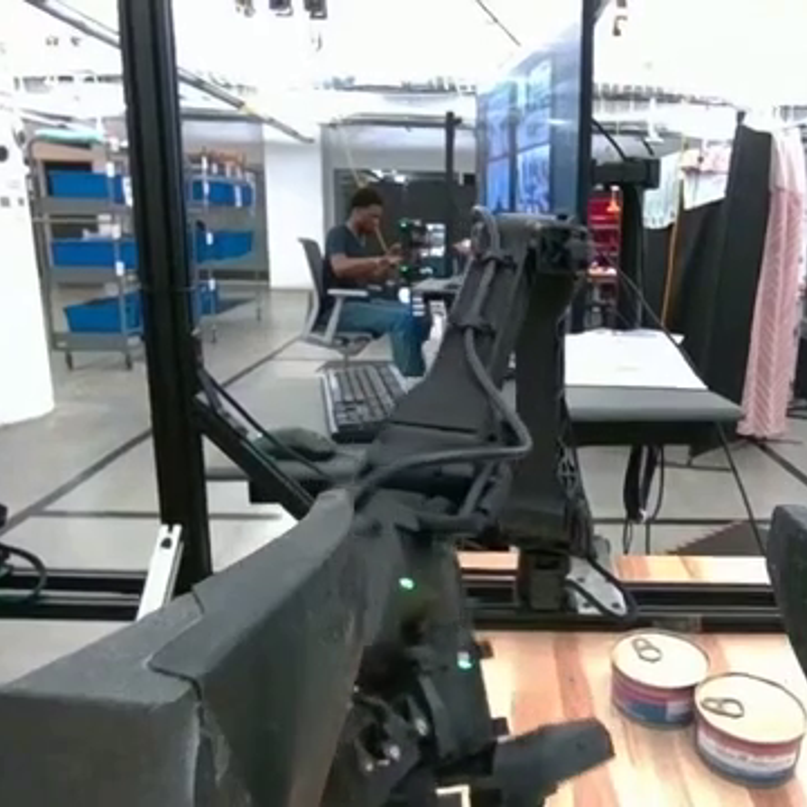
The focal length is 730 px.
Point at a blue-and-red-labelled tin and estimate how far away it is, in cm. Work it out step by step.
Location: (749, 707)
Opposite edges: (698, 729), (805, 729)
Size in pixels = 805 - 698 = 107 px
True size ≈ 7.8 cm
Distance = focal length * true size / size in pixels = 730 * 7.8 / 107 = 53.2 cm
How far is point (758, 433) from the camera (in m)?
3.807
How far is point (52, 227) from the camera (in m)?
5.006
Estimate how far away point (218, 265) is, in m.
5.034
